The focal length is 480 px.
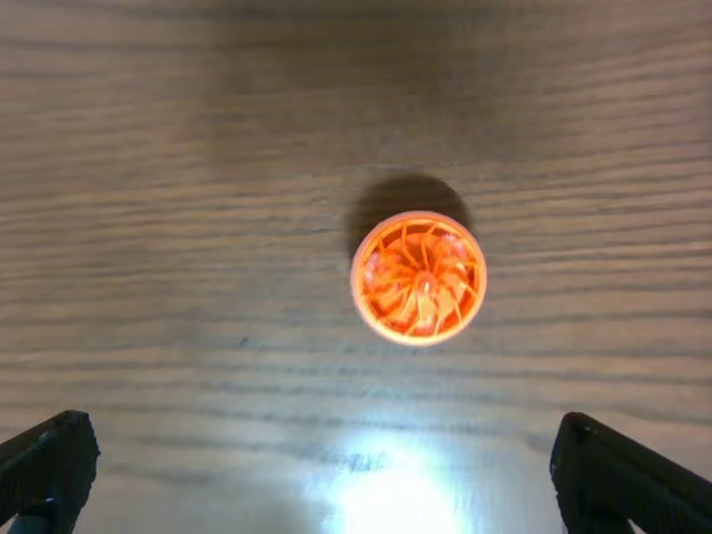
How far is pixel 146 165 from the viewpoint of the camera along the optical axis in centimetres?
20.5

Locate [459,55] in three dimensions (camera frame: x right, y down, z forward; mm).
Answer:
(42, -88, 204)

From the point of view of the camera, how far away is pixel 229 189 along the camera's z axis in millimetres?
207

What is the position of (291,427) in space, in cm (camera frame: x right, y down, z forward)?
(-3.0, 7.5, 22.2)

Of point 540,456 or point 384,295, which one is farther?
point 540,456

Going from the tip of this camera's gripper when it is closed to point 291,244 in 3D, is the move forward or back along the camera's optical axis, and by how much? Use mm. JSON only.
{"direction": "forward", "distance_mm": 116}

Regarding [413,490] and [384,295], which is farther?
[413,490]

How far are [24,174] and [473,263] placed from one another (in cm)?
19.9

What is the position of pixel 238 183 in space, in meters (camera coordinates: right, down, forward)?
(-0.052, -0.037, 0.207)

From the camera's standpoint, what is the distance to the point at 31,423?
219mm

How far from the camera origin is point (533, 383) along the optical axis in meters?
0.223

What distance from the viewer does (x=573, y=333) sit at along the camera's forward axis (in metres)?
0.220

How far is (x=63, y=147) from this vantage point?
20.3 centimetres

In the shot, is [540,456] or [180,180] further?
[540,456]

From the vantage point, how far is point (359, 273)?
0.621ft

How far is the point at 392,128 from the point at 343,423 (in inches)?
5.26

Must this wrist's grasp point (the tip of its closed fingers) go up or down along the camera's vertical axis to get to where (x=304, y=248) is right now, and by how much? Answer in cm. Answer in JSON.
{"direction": "up", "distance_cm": 4.2}

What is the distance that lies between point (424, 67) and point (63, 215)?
0.564ft

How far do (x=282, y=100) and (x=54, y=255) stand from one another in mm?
126

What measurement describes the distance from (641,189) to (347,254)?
127 mm

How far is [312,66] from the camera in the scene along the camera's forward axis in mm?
202

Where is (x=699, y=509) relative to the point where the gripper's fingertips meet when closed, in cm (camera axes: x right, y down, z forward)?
(5.3, -0.3, -2.9)

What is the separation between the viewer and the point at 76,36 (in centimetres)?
19.7

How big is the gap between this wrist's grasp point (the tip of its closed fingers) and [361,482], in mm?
148

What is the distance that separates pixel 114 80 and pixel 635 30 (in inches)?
8.61
